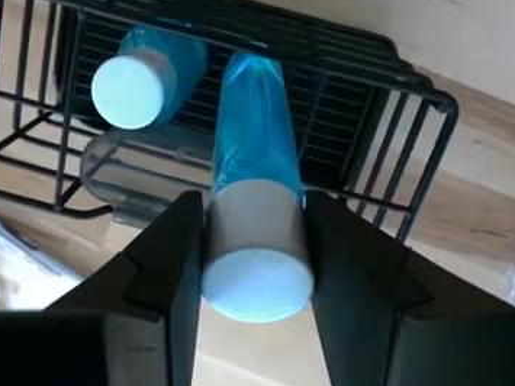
- If an object sitting exactly at the photo's centre swapped places with the white cap at (132, 77), which way would the white cap at (132, 77) move, right or left?
A) left
B) right
- B)
- Nudging the white cap at (132, 77) so it sits nearer the image's vertical centre line means moving it which way, right or left?
A) right
B) left
- A)
